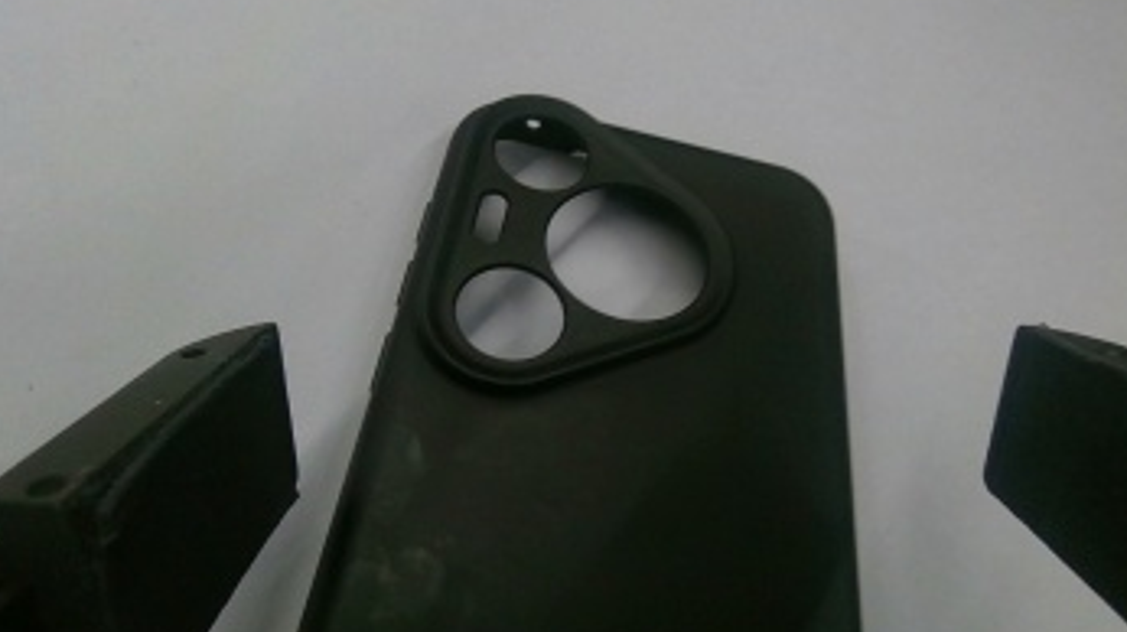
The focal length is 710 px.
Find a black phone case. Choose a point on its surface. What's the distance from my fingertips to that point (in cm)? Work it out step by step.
Where the fingertips would meet: pixel (626, 351), depth ≈ 11.2 cm
Black phone case: pixel (591, 561), depth ≈ 9.9 cm
Forward = object depth - fingertip depth = 9.9 - 11.2 = -1.3 cm
Right of the fingertips ≈ -0.6 cm
Down from the fingertips ≈ 2.9 cm
Distance = √(forward² + right² + down²) = √((-1.3)² + (-0.6)² + 2.9²) = 3.2 cm
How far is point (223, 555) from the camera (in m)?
0.073
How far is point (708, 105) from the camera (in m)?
0.167
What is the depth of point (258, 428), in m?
0.079
